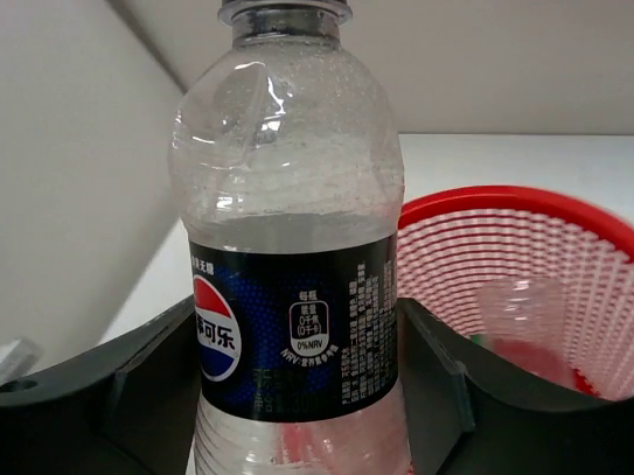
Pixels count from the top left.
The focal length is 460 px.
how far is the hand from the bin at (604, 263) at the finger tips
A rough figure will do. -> 23 centimeters.
